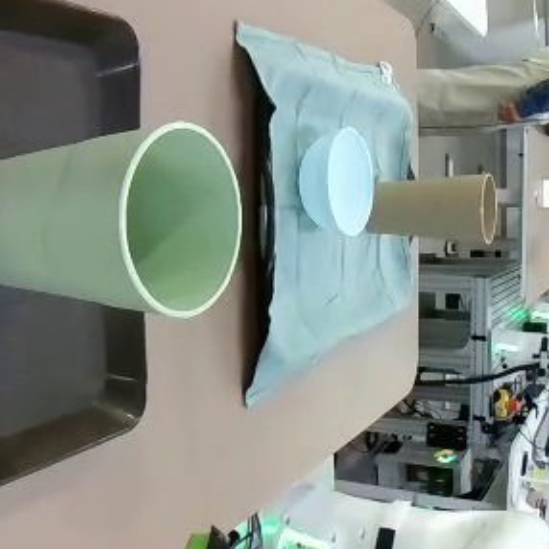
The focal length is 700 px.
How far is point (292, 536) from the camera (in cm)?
107.8
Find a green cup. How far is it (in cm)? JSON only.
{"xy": [96, 214], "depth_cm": 28.9}
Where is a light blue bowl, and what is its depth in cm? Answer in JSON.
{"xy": [338, 166], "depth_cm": 75.5}
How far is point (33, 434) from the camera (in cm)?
43.8
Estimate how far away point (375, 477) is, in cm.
358.1
